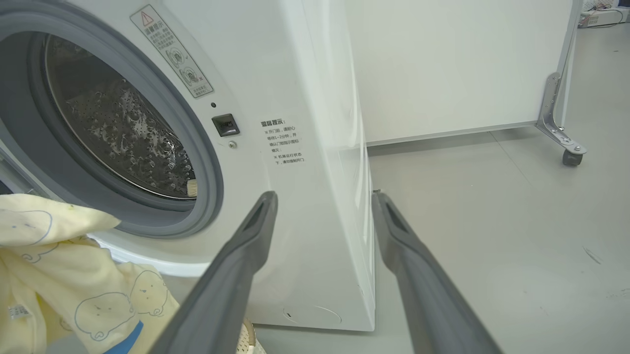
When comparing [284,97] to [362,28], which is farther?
[362,28]

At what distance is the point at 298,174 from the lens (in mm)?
231

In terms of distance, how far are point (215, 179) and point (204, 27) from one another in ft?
0.52

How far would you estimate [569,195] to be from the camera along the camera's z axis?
1.878 ft

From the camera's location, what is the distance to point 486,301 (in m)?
0.44

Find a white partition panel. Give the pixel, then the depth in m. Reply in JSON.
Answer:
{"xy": [442, 64], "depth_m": 0.684}

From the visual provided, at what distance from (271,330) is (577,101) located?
4.342 ft

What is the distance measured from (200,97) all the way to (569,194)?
83.5 centimetres

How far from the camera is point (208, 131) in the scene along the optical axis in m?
0.24

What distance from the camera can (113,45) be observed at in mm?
197

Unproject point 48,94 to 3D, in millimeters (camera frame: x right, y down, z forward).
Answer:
(-374, -114, 328)

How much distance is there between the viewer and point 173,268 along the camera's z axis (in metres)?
0.40

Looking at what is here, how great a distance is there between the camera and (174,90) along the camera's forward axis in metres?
0.22

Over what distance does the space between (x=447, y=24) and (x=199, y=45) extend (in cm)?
69.7

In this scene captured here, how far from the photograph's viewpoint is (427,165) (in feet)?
2.67

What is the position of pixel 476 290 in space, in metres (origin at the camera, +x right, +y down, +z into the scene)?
(0.324, 0.228, 0.465)

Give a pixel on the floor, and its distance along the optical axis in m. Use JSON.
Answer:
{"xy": [433, 203], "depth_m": 0.675}

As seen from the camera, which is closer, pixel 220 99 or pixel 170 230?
pixel 220 99

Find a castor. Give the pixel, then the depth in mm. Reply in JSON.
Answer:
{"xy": [570, 157], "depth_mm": 634}
